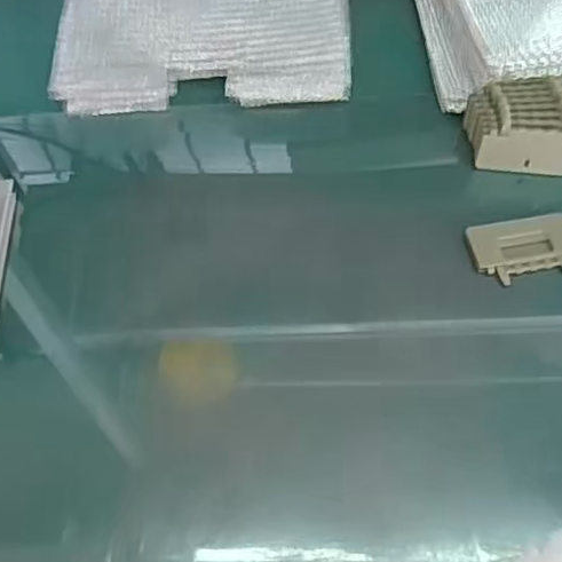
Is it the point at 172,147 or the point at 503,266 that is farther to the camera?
the point at 172,147

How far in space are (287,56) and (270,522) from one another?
1.369 feet

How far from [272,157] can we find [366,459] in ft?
2.896

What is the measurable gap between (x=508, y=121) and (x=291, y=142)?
755mm

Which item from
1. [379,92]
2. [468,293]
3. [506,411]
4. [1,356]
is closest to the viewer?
[506,411]

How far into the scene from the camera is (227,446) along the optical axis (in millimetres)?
527

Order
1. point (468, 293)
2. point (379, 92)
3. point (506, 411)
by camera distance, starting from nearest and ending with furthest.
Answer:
point (506, 411) < point (468, 293) < point (379, 92)

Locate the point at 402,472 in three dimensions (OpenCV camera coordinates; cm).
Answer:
(8.7, 13.7, 51.6)

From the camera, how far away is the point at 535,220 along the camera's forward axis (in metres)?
0.589

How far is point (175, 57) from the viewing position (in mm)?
663

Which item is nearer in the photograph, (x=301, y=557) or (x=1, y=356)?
(x=301, y=557)

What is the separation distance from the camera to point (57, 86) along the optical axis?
65.1 centimetres

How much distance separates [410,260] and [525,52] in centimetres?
51.2

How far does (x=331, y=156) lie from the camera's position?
133.1 centimetres

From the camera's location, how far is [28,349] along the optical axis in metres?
0.978

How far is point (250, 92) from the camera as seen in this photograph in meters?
0.653

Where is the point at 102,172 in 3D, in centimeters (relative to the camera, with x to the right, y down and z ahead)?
(-26.8, -16.3, 102.5)

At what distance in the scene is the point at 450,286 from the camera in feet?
3.620

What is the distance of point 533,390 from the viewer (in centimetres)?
53.1

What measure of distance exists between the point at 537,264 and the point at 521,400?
11.6 cm

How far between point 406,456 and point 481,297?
0.617 metres

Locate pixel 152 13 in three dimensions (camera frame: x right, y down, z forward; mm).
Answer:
(-128, -267, 676)

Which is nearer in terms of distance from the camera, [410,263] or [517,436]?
[517,436]
